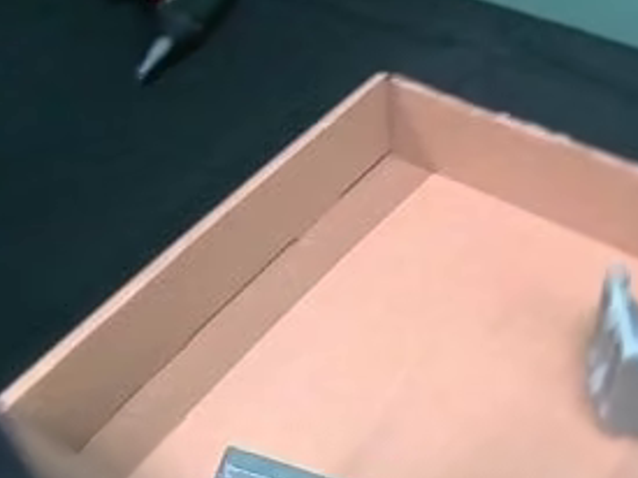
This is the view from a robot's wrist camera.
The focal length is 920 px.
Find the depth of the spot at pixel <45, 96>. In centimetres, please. 45.4 centimetres
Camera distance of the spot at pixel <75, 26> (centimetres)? 49.8 centimetres
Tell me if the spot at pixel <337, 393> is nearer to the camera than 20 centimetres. no
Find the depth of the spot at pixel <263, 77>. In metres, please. 0.452 metres
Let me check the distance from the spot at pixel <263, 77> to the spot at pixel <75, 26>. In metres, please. 0.121 metres
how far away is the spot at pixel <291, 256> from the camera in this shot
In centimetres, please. 35.9 centimetres
